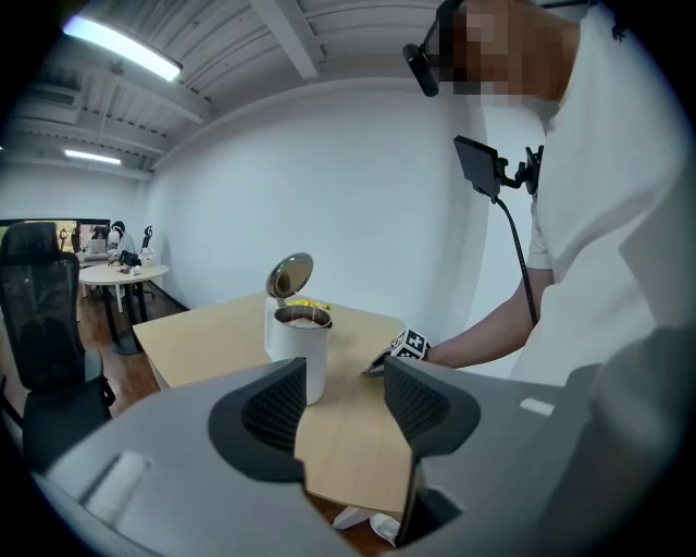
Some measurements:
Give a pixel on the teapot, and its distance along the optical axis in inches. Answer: (x=296, y=348), 12.0 inches
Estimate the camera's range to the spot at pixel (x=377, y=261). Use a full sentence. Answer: The spot at pixel (x=377, y=261) is at a depth of 43.1 inches.
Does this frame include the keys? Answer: no
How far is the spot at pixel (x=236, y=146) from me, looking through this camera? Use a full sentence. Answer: From the viewpoint of this photo, the spot at pixel (x=236, y=146) is 51.5 inches away.
